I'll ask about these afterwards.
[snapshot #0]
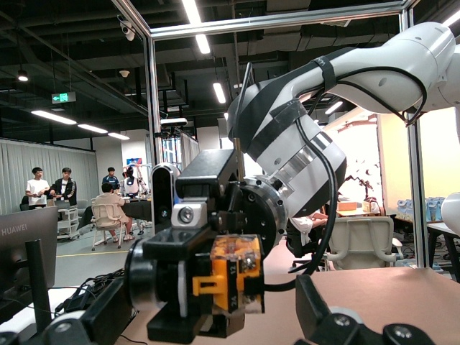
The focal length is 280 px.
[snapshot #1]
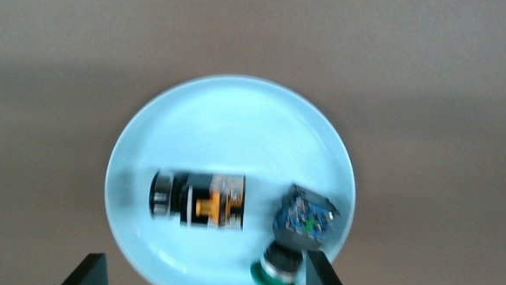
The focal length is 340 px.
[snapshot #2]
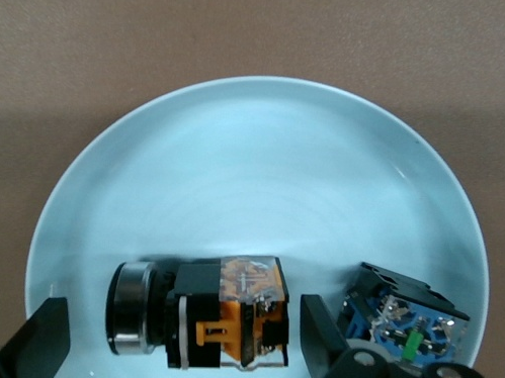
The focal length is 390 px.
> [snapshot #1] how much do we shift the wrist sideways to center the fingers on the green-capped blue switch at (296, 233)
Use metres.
right 0.058 metres
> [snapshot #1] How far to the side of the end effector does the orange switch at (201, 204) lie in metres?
left 0.009 metres
